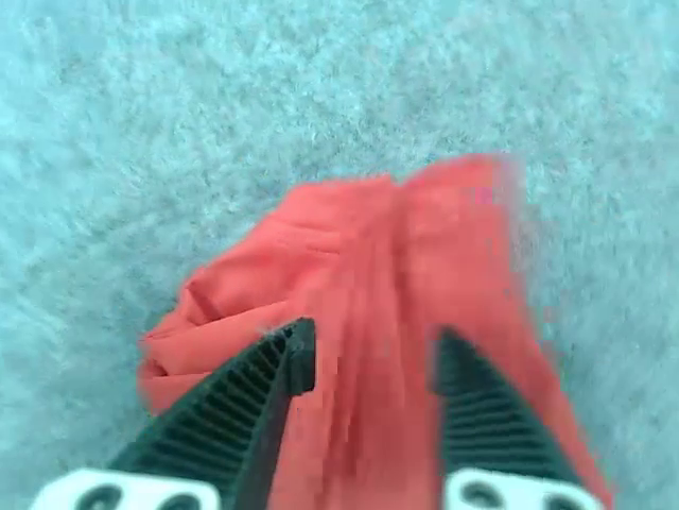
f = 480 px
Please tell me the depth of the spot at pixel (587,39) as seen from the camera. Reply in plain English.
The spot at pixel (587,39) is at a depth of 23 centimetres.
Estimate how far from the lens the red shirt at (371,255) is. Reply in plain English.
Along the camera's viewing axis, the red shirt at (371,255) is 17 centimetres out.
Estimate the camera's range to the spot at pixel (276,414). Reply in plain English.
The spot at pixel (276,414) appears at a camera distance of 10 centimetres.
